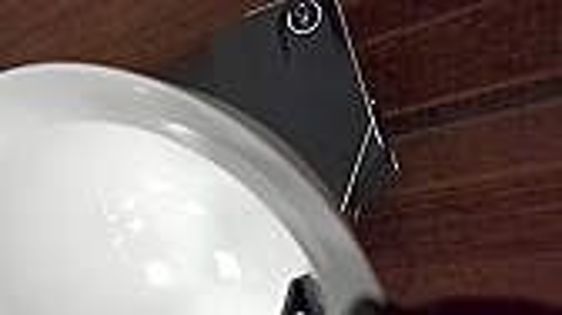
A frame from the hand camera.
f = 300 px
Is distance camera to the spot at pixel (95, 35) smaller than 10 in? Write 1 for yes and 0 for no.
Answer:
0
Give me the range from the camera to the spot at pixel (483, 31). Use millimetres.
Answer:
585 mm
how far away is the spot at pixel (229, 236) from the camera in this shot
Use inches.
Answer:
6.0 in
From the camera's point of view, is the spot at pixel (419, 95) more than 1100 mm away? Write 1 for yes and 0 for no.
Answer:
0
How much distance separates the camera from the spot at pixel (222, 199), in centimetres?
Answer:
14.7 cm
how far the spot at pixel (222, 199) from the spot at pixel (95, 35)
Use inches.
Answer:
37.1 in
